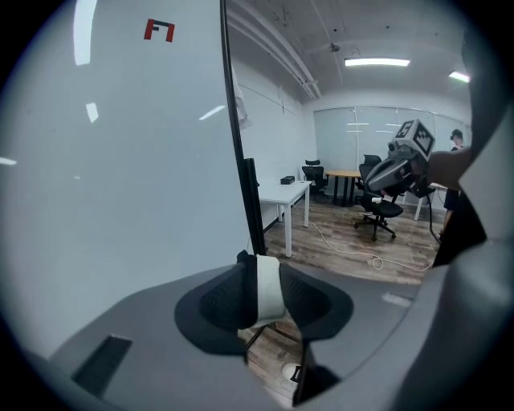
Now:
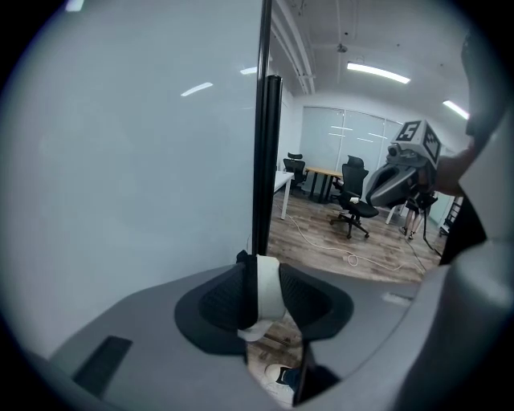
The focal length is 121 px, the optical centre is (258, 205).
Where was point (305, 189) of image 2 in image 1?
[328, 194]
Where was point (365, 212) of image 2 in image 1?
[389, 211]
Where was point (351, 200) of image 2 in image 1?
[373, 200]
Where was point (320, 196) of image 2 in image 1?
[344, 199]
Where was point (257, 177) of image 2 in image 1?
[248, 214]
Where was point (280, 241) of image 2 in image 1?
[304, 248]
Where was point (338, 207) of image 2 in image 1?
[362, 209]
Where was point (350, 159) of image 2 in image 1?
[366, 158]
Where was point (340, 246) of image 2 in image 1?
[364, 250]
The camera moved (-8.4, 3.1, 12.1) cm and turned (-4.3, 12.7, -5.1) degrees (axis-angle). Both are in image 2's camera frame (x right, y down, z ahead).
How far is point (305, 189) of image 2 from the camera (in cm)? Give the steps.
In image 1: (328, 194)
Lens distortion: too large to triangulate
Depth ≈ 338.8 cm
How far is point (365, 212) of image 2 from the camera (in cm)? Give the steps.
In image 1: (389, 211)
Lens distortion: too large to triangulate
Depth ≈ 141.0 cm
